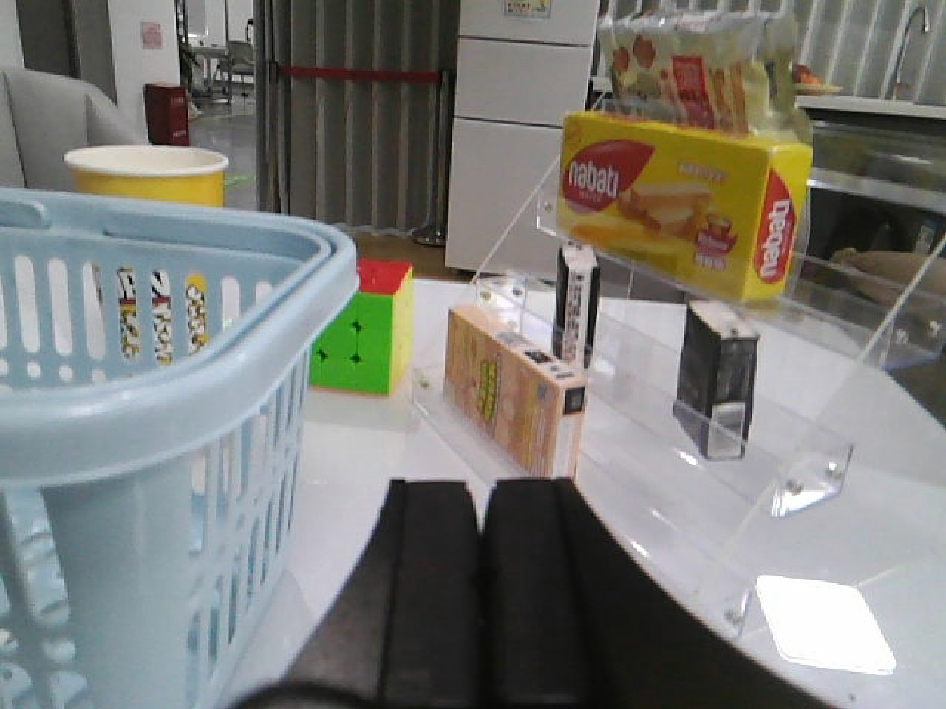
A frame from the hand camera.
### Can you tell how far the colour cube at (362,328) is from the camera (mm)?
596

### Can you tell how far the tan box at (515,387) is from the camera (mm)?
503

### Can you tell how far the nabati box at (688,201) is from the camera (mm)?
469

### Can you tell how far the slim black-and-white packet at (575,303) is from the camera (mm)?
496

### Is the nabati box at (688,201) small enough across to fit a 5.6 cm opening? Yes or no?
no

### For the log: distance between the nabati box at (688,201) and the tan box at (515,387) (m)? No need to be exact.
0.17

